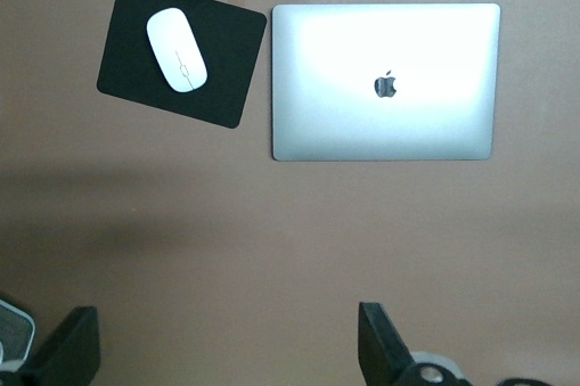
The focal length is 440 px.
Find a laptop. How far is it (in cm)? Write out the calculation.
Location: (377, 80)
Endpoints: (272, 81), (495, 81)
Size in the image = 495 − 272 = 223 px
Physical size ≈ 30.1 cm
Distance from the camera = focal length × physical size / size in the image = 440 × 30.1 / 223 = 59.4 cm
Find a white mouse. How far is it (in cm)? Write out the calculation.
Location: (172, 40)
Endpoints: (161, 12), (191, 90)
Size in the image = √((191 − 161)² + (90 − 12)²) = 84 px
Physical size ≈ 11.0 cm
Distance from the camera = focal length × physical size / size in the image = 440 × 11.0 / 84 = 57.6 cm
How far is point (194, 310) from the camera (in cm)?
65.6
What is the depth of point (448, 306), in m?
0.645
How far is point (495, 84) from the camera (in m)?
0.595
